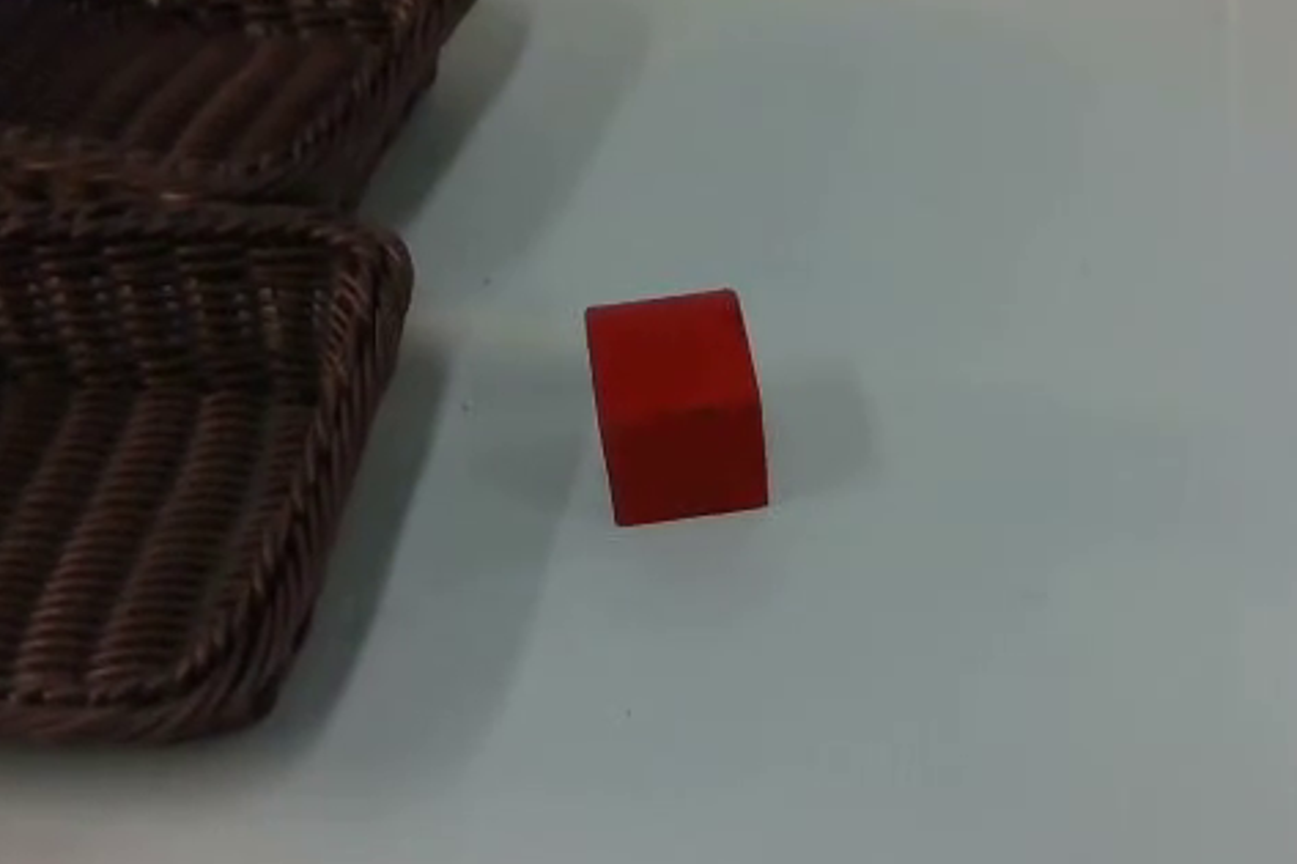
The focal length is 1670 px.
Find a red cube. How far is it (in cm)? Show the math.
Location: (678, 407)
Endpoints: (663, 297), (692, 517)
Apparent span = sqrt((692 - 663)**2 + (517 - 297)**2) = 222 px
Actual span ~ 6.7 cm
Distance from the camera = focal length * actual span / apparent span = 1670 * 6.7 / 222 = 50.4 cm
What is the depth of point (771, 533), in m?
0.511
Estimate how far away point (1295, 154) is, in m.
0.617
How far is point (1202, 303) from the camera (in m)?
0.568
